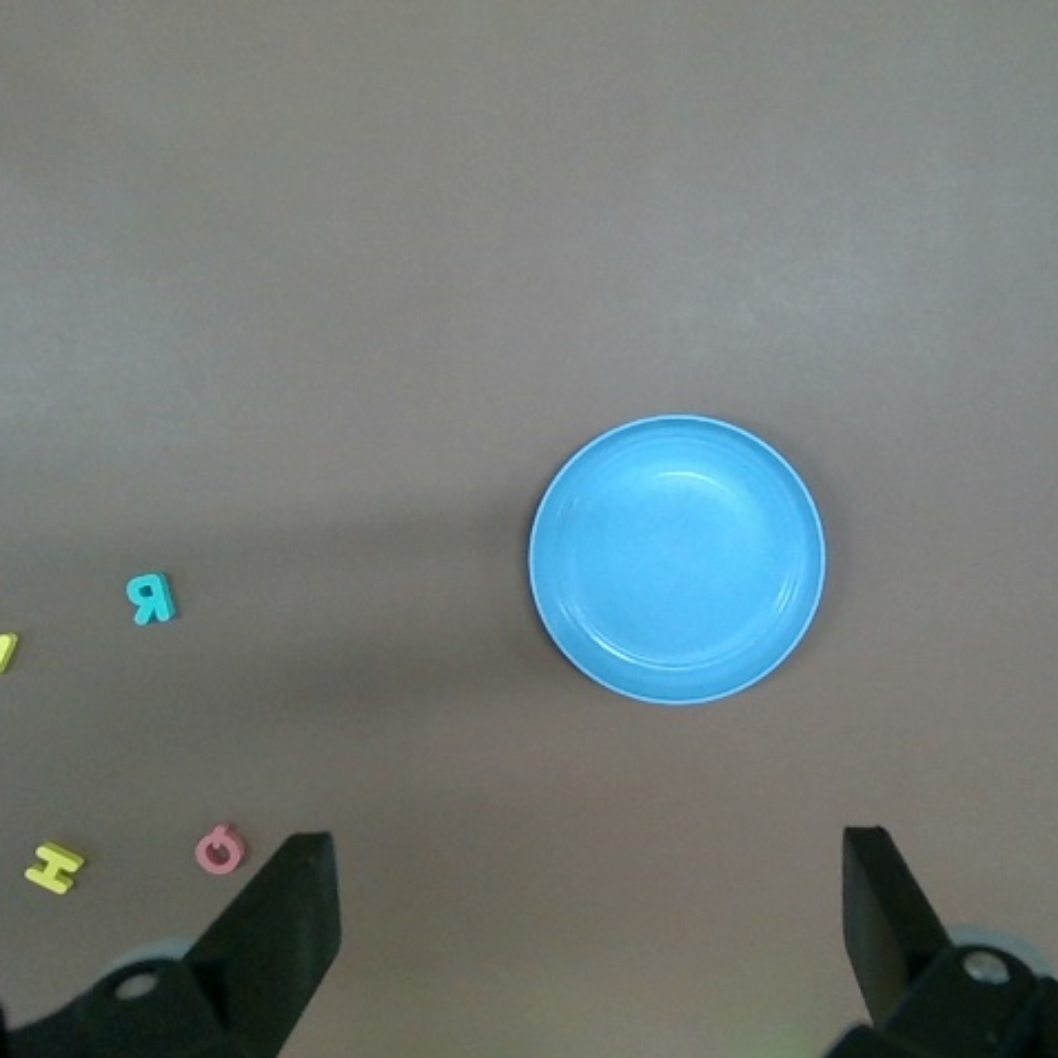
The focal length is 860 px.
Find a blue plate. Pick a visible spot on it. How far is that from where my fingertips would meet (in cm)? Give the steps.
Where the fingertips would meet: at (591, 841), depth ≈ 16.4 cm
Blue plate: at (675, 542), depth ≈ 59.0 cm
Forward = object depth − fingertip depth = 59.0 − 16.4 = 42.6 cm
Right of the fingertips ≈ 2.9 cm
Down from the fingertips ≈ -5.1 cm
Straight-line distance = √(forward² + right² + down²) = √(42.6² + 2.9² + (-5.1)²) = 43.0 cm
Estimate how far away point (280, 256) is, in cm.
56.4
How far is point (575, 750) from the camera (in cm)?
61.9
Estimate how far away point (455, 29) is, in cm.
54.0
